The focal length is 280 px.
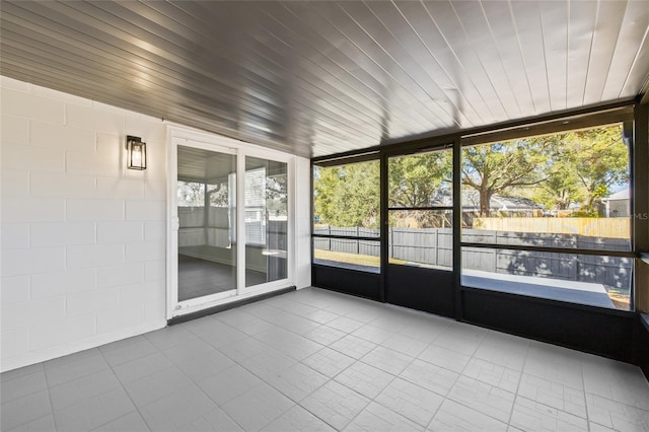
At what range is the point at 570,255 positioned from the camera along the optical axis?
2.96 m

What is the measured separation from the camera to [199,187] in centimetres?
376

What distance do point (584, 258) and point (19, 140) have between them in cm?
549

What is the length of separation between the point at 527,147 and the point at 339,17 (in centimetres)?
282

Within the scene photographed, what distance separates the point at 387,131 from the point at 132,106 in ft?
9.58

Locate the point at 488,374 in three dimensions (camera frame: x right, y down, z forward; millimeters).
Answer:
(1398, 1355, 2375)

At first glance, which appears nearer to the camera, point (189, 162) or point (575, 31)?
point (575, 31)

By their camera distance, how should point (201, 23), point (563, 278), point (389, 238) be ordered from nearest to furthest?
1. point (201, 23)
2. point (563, 278)
3. point (389, 238)

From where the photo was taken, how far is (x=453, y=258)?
12.0ft

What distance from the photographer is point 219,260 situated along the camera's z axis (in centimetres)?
403

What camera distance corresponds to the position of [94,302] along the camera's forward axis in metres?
2.79

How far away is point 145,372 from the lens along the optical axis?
2.38 m

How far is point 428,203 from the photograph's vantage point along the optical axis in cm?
394

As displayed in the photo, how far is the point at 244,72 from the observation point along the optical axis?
2.12 meters

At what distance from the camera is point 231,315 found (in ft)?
12.2

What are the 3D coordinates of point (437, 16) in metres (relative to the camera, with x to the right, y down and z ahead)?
(0.62, -1.09, 1.52)

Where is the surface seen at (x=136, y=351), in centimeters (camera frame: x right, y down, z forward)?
(-185, 133, 274)

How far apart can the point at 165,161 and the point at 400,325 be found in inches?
137

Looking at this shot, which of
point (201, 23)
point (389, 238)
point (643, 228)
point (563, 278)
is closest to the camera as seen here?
point (201, 23)

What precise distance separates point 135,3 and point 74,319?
2824mm

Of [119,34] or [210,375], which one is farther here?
[210,375]

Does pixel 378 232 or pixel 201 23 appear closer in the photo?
pixel 201 23

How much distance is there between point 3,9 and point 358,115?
2582mm
